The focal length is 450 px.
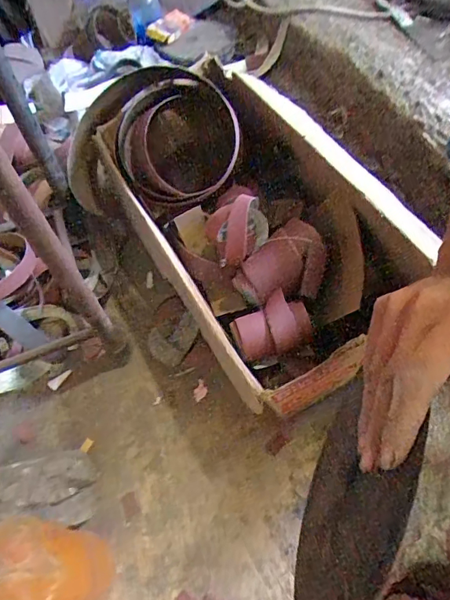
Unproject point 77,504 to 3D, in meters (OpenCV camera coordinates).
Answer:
(-0.175, 0.243, 0.534)

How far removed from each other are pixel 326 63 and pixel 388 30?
218 millimetres

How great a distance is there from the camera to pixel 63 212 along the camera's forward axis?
72.4 cm

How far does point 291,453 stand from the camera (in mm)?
565

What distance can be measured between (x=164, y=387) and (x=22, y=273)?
258 mm

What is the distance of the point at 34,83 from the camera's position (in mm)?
864

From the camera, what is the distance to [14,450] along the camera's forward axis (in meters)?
0.589

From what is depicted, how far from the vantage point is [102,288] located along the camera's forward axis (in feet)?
2.315

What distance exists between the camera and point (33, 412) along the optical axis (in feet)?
2.023

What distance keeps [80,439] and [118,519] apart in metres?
0.115

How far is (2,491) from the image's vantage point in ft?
1.637

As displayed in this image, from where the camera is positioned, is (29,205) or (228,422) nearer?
(29,205)

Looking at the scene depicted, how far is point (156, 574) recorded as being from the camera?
50.6 centimetres

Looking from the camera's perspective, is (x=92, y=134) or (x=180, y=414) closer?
(x=180, y=414)

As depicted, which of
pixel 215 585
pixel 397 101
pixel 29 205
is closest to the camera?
pixel 29 205

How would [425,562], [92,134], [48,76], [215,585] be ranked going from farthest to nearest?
[48,76]
[92,134]
[215,585]
[425,562]

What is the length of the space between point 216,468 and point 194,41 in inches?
40.68

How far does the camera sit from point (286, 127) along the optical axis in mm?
633

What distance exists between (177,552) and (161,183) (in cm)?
45.6

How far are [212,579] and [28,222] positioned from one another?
16.68 inches

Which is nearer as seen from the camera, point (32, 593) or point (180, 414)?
point (32, 593)

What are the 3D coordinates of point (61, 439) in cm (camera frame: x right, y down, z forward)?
(-21.7, 18.4, 59.5)

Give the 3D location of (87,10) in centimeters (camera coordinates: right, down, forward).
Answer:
(-31.9, -67.3, 104.1)
